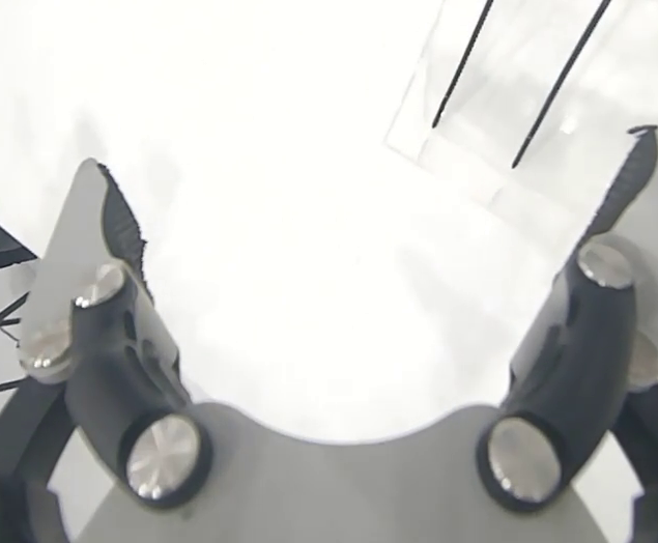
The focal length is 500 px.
Estimate the depth separation of the spot at pixel (x=218, y=197) relative to the spot at pixel (x=442, y=463). Use inches. Answer in JSON. Answer: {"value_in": 10.5}
Please determine how far apart the spot at pixel (x=442, y=463) and the spot at pixel (x=219, y=352) are. Use inches. Answer in JSON. Answer: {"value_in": 13.8}
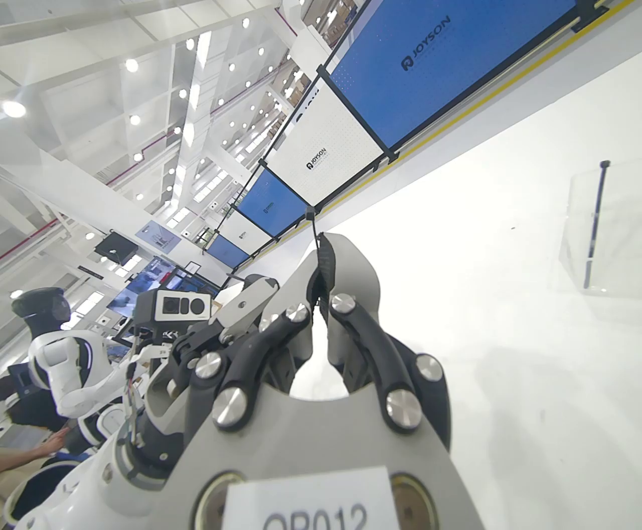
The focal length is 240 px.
Please determine how far apart the spot at pixel (x=582, y=364) and the spot at pixel (x=229, y=234) are. Use inches. Answer in JSON. Answer: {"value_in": 183.7}
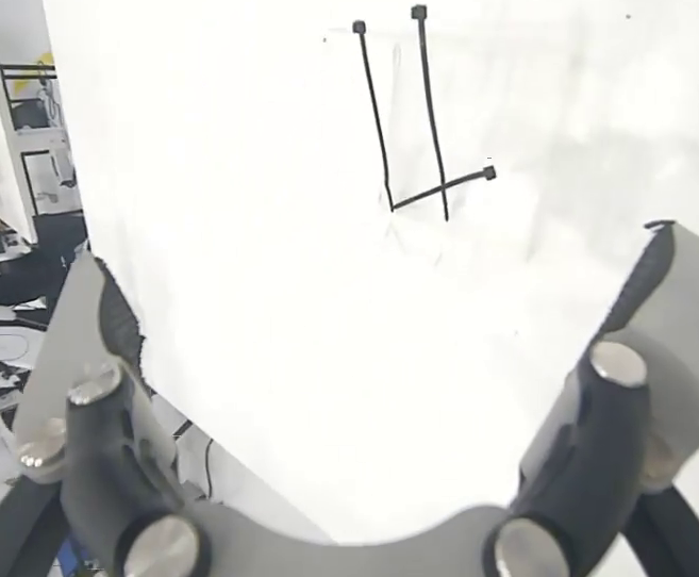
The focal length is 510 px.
Please determine how far apart the spot at pixel (x=383, y=1) and the spot at pixel (x=394, y=31) are. Use inches. Answer in JSON. Answer: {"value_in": 0.6}
